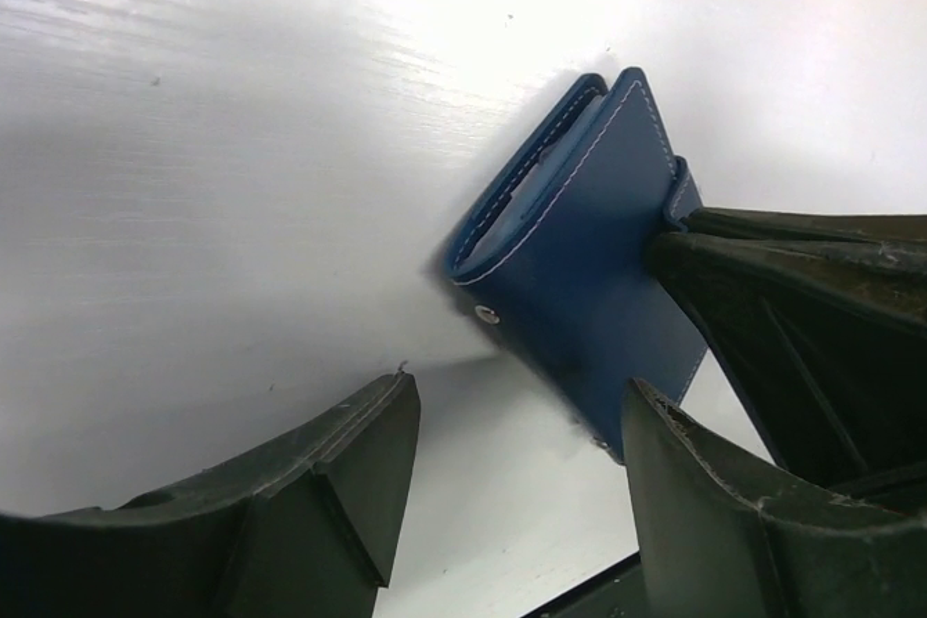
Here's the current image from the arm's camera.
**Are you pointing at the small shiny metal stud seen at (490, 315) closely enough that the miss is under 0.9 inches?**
Yes.

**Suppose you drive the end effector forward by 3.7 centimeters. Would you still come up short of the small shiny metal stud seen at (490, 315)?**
No.

